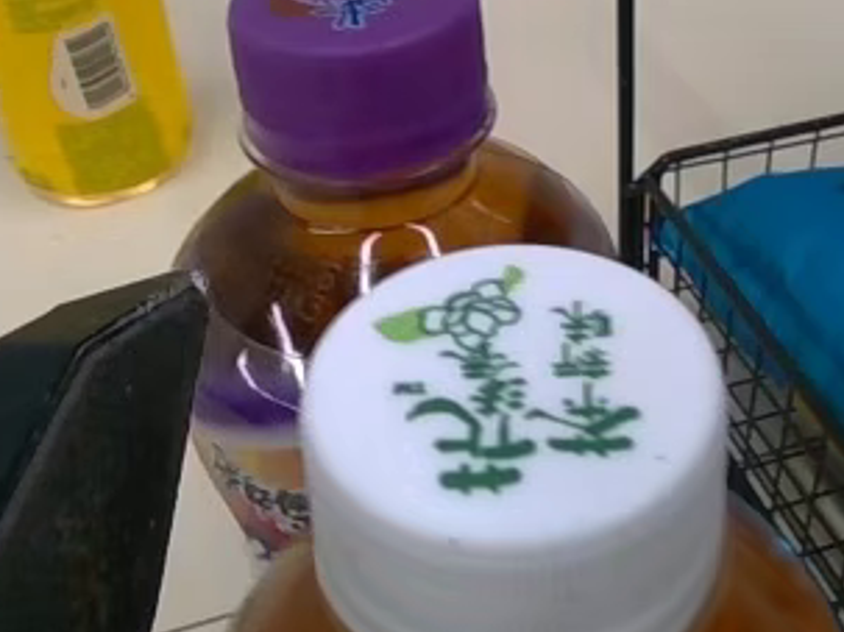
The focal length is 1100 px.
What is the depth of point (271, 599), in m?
0.091
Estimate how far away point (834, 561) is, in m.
0.220
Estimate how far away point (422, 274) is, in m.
0.079
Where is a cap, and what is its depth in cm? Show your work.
Pixel: (513, 430)
Opposite edges: (308, 481), (723, 471)
Size in the image = sqrt((723 - 308)**2 + (481 - 471)**2) = 415 px
Real size ~ 2.6 cm
Distance from the camera = focal length * real size / size in the image = 1100 * 2.6 / 415 = 6.9 cm
